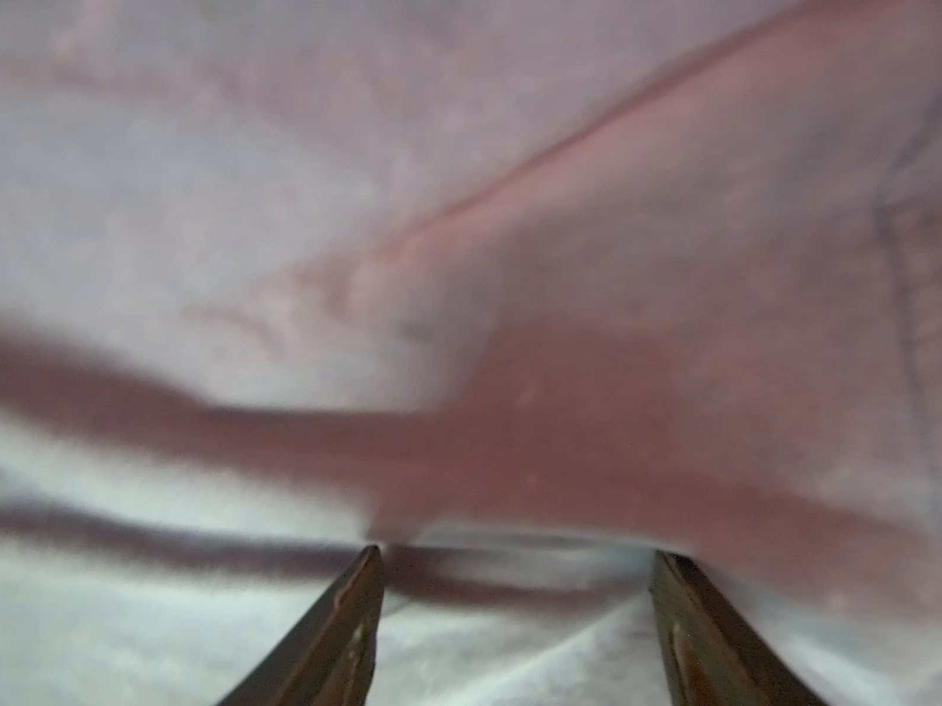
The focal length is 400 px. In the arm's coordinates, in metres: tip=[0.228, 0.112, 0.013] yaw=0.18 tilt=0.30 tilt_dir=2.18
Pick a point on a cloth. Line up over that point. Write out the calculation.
Cloth: pixel (521, 290)
Spot straight below the gripper: (509, 562)
Offset right in the picture: about 0.003 m
Offset up in the picture: about 0.062 m
Picture right, in the arm's axes = (cos(yaw), sin(yaw)) = (cos(0.18), sin(0.18)) = (0.984, 0.179)
Picture up, in the arm's axes = (-sin(yaw), cos(yaw)) = (-0.179, 0.984)
Move = offset right * picture right + offset up * picture up = 0.003 * (0.984, 0.179) + 0.062 * (-0.179, 0.984) = (-0.008, 0.062) m
Goal = tip + move = (0.228, 0.112) + (-0.008, 0.062) = (0.220, 0.174) m
Distance to move = sqrt((-0.008)^2 + 0.062^2) = 0.063 m
Lined up already (within 0.02 m)? 0.063 >= 0.02, so no
